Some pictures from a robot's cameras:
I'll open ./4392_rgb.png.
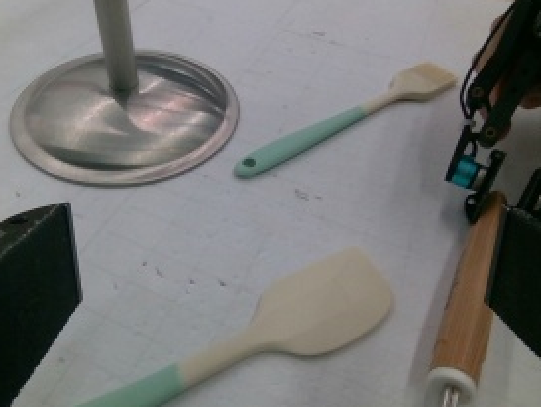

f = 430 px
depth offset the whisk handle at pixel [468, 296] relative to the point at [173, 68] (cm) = -12.7
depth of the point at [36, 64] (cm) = 30.9
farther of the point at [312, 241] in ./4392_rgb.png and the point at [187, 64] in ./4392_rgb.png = point at [187, 64] in ./4392_rgb.png
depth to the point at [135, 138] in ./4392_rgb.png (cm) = 25.9
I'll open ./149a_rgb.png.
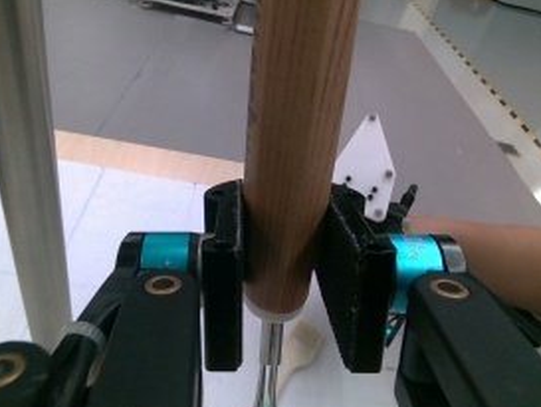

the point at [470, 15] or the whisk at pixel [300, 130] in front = whisk at pixel [300, 130]
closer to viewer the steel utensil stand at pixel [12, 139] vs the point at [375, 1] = steel utensil stand at pixel [12, 139]
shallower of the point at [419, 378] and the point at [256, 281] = point at [419, 378]
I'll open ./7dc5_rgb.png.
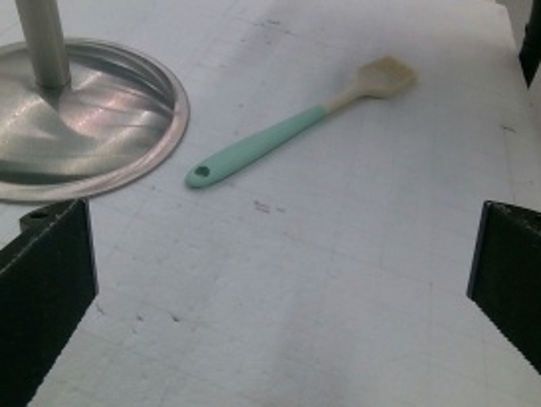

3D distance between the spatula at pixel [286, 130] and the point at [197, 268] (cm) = 10.8
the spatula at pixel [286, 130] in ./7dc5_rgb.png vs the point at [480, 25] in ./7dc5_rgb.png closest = spatula at pixel [286, 130] in ./7dc5_rgb.png
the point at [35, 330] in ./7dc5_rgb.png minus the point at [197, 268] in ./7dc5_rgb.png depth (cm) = -12.0
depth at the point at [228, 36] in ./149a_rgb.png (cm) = 282.9
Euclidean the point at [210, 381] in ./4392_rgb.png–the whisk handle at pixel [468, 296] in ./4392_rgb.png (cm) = 11.5
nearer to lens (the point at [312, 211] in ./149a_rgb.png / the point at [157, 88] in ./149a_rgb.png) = point at [312, 211] in ./149a_rgb.png
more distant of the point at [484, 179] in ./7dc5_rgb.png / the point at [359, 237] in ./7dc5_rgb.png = point at [484, 179] in ./7dc5_rgb.png
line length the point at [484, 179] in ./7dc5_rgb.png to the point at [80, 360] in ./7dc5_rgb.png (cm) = 24.2
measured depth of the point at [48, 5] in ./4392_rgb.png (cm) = 37.4
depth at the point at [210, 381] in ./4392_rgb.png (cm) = 17.2
